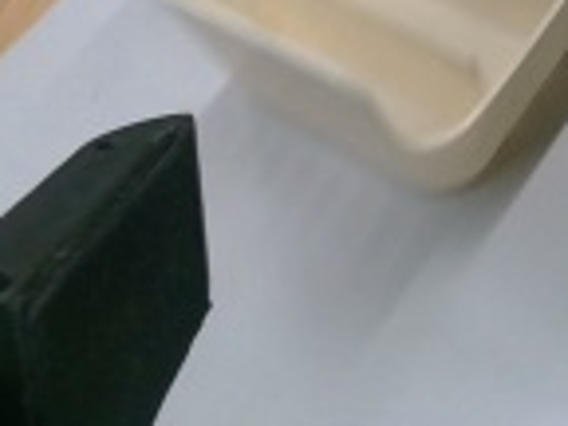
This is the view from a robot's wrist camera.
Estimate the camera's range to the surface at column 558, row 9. It's about 28.8 centimeters away.
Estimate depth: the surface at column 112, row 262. The camera is 8.1 centimeters from the surface at column 112, row 262.
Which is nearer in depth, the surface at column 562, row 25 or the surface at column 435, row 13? The closer one is the surface at column 562, row 25.
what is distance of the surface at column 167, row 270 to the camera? 9.2 centimeters, roughly.
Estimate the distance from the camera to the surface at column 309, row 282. Estimated at 33.2 centimeters.
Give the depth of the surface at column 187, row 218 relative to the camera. About 9.6 centimeters from the camera.
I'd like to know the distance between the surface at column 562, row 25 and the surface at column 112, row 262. It comes to 26.2 centimeters.
